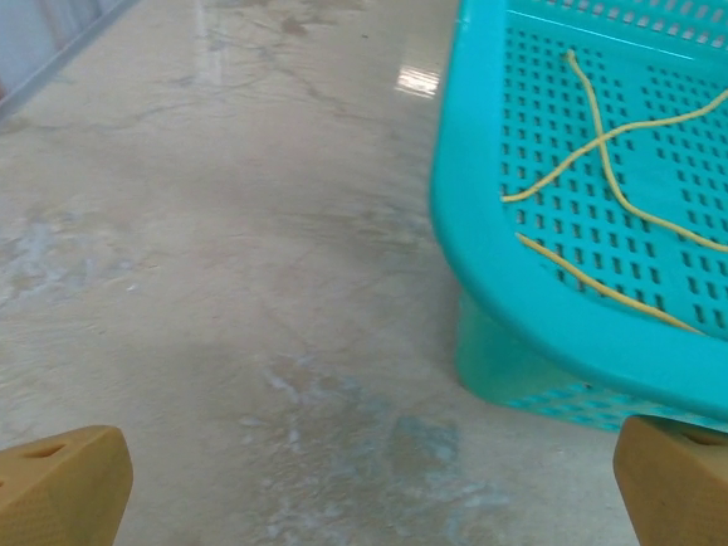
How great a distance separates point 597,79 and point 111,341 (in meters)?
0.306

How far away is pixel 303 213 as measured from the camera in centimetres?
21.4

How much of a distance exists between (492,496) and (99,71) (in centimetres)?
26.6

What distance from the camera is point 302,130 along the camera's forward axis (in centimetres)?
24.3

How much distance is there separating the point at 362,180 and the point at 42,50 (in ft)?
0.786

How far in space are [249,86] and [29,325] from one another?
157 mm

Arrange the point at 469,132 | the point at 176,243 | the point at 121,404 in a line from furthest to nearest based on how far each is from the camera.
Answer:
1. the point at 176,243
2. the point at 121,404
3. the point at 469,132

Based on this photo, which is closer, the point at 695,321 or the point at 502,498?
the point at 502,498

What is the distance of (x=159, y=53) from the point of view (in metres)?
0.262

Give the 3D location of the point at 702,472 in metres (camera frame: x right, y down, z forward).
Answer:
(0.049, 0.029, 0.071)

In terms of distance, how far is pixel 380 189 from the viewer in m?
0.228

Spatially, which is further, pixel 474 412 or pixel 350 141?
pixel 350 141

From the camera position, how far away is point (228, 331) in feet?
0.586

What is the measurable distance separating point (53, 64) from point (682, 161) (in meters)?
0.340

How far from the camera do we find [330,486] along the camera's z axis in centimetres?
15.5

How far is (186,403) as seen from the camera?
163mm

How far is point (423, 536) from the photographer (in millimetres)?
151

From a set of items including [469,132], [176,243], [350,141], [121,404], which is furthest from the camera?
[350,141]

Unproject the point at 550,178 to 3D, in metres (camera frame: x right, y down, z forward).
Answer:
(0.092, -0.047, 0.240)

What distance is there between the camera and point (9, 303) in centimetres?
17.2

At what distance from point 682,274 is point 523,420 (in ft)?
0.367

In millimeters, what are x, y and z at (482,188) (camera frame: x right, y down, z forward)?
(21, -15, 87)
